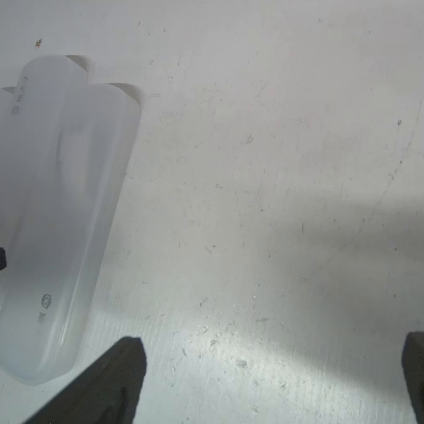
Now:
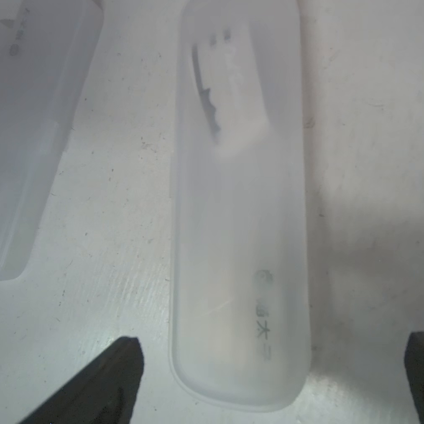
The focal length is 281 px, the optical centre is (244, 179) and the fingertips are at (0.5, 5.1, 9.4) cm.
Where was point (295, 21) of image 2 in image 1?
[236, 63]
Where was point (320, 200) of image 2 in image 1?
[261, 198]
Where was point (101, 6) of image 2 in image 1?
[86, 68]
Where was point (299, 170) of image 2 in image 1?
[243, 177]
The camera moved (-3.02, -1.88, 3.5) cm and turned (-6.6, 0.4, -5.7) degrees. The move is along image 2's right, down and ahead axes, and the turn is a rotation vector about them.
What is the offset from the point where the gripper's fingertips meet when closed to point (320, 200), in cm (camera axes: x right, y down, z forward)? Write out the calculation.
Match in image 1: (261, 198)
Lens distortion: small
With the camera's turn undone = (261, 198) rotated by (6.6, -0.4, 5.7) degrees = (259, 167)
Shift in x = 259 - 320 = -61 px
Pixels from centre = 259 - 244 = 15 px
Depth = (focal length * move right - pixels from centre * move ahead) / shift = (281 * (-3.02) - 15 * 3.5) / (-61) = (-848.62 - 52.5) / (-61) = -901.12 / (-61) = 14.8 cm
Right of the camera = (x - centre x) * depth / focal length = (320 - 244) * 14.8 / 281 = 4.0 cm
Down from the camera = (y - centre y) * depth / focal length = (200 - 179) * 14.8 / 281 = 1.1 cm
From the fingertips = (right, down, depth) - fingertips = (4.0, 1.1, 14.8) - (0.5, 5.1, 9.4) = (3.5, -4.0, 5.4) cm
Between the fingers? no
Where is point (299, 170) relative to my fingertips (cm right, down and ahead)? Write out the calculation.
Match in image 1: (243, 177)
Lens distortion: small
With the camera's turn undone = (243, 177) rotated by (6.6, -0.4, 5.7) degrees = (243, 144)
Shift in x = 243 - 299 = -56 px
Pixels from centre = 243 - 244 = -1 px
Depth = (focal length * move right - pixels from centre * move ahead) / shift = (281 * (-3.02) - (-1) * 3.5) / (-56) = (-848.62 - (-3.5)) / (-56) = -845.12 / (-56) = 15.1 cm
Right of the camera = (x - centre x) * depth / focal length = (299 - 244) * 15.1 / 281 = 3.0 cm
Down from the camera = (y - centre y) * depth / focal length = (170 - 179) * 15.1 / 281 = -0.5 cm
From the fingertips = (right, down, depth) - fingertips = (3.0, -0.5, 15.1) - (0.5, 5.1, 9.4) = (2.5, -5.6, 5.7) cm
Between the fingers? no
